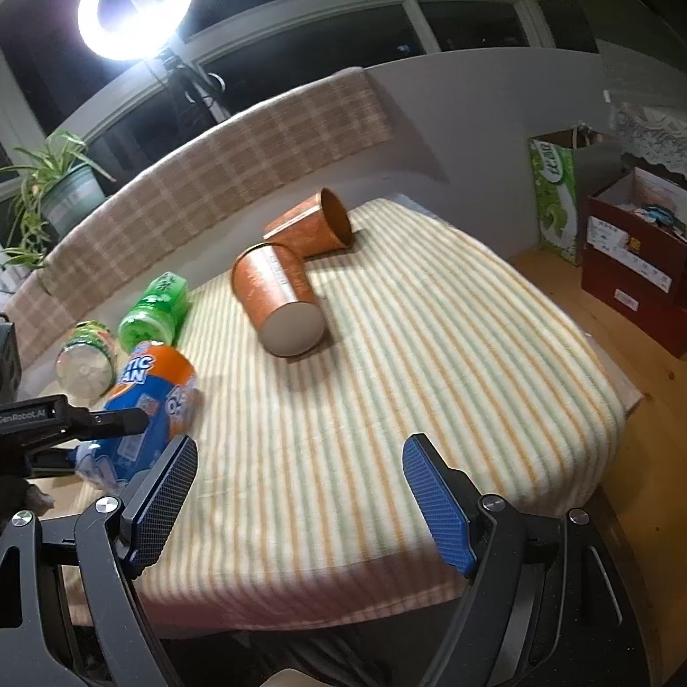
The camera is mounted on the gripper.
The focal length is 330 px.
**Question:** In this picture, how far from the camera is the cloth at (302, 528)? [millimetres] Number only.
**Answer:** 150

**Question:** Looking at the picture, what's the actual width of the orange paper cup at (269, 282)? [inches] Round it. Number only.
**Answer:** 2

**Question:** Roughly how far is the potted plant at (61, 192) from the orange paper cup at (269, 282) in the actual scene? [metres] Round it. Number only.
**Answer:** 0.52

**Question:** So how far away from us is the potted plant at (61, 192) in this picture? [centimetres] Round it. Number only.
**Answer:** 42

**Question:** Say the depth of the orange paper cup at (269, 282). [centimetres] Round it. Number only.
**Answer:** 23

